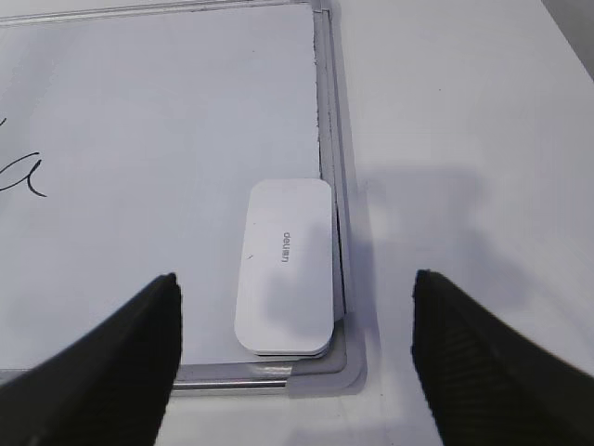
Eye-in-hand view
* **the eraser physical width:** 0.06 meters
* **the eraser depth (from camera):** 0.30 meters
